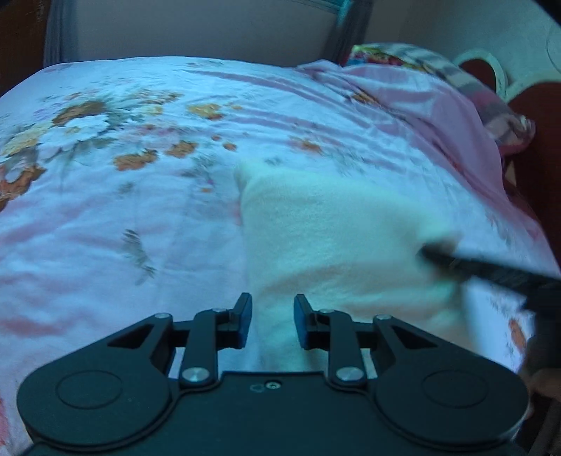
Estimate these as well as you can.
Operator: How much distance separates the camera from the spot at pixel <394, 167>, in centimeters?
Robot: 45.2
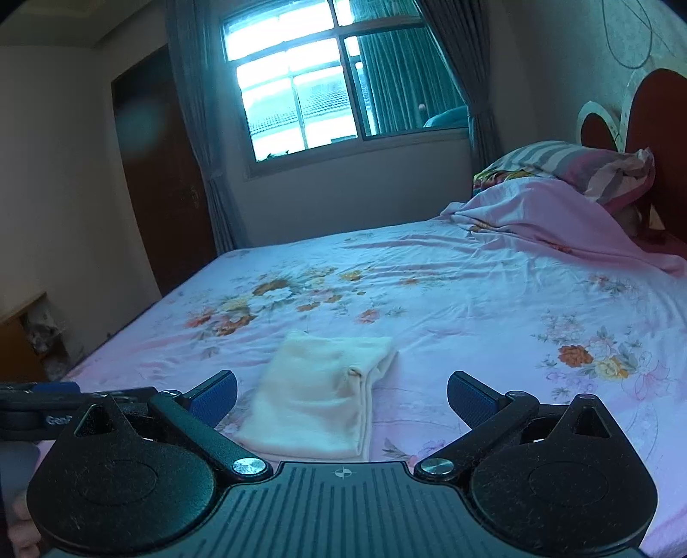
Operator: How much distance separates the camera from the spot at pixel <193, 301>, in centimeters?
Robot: 106.2
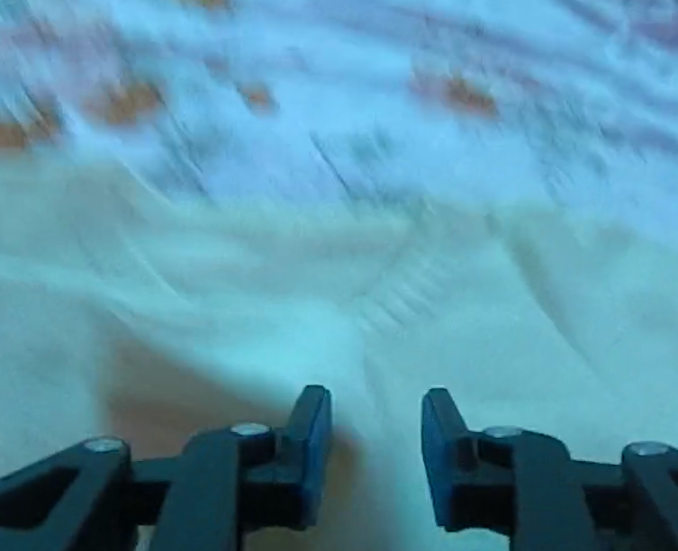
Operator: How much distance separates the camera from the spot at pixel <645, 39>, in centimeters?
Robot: 57.1
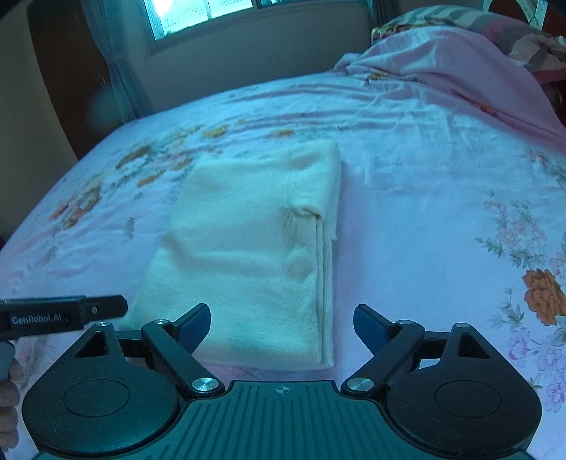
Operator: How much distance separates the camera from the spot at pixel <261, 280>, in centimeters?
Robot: 22.1
